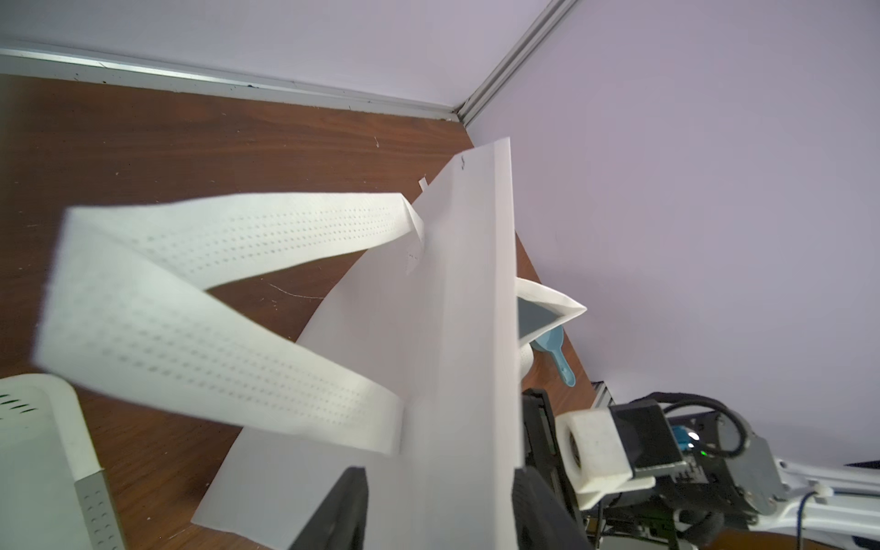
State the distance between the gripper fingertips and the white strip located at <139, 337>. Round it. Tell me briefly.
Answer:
The white strip located at <139, 337> is located 0.08 metres from the end effector's fingertips.
